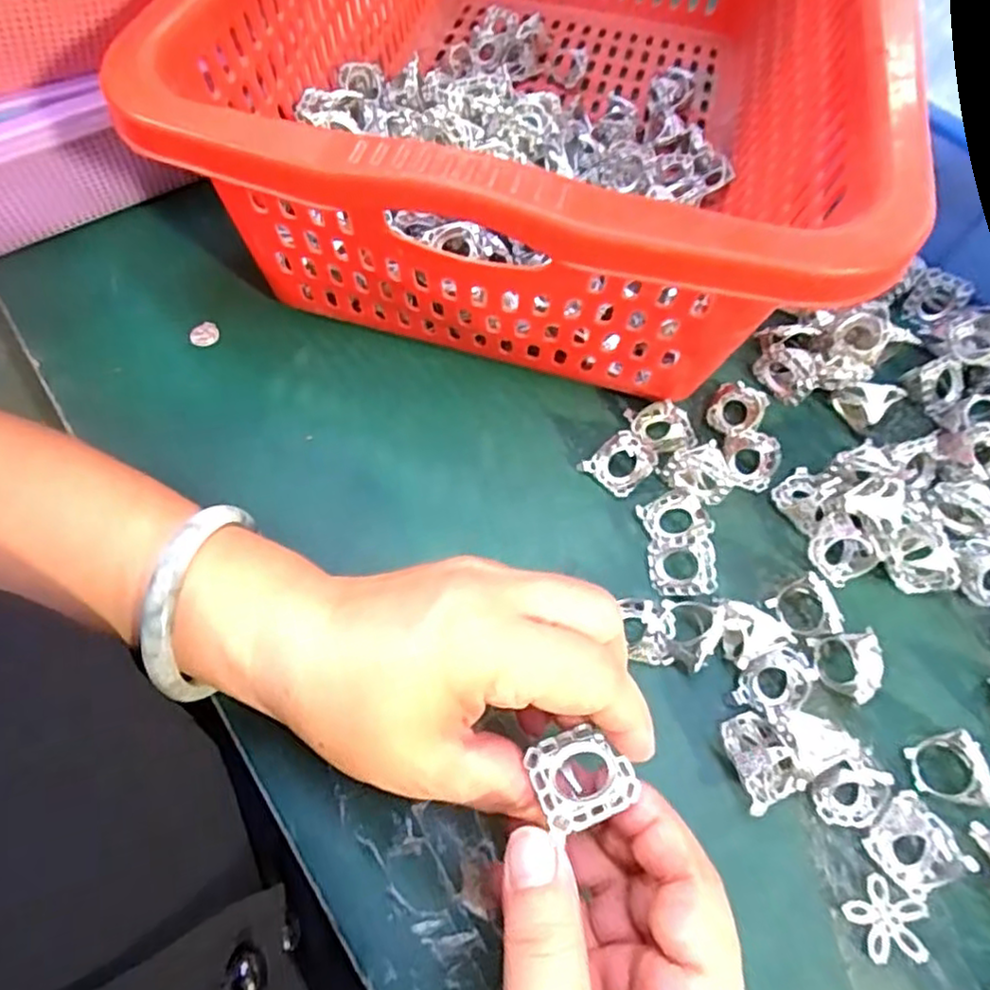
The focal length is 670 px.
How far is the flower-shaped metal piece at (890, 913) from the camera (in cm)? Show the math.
Edge pixels: (877, 873), (878, 965)
Physical span ≈ 3.3 cm
Span in pixels = √((878 - 877)² + (965 - 873)²) = 92 px
Depth = focal length · physical span / span in pixels = 670 · 3.3 / 92 = 24.0 cm
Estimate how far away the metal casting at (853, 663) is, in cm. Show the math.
Edge pixels: (856, 632), (856, 705)
Physical span ≈ 3.0 cm
Span in pixels = 705 - 632 = 73 px
Depth = focal length · physical span / span in pixels = 670 · 3.0 / 73 = 27.5 cm
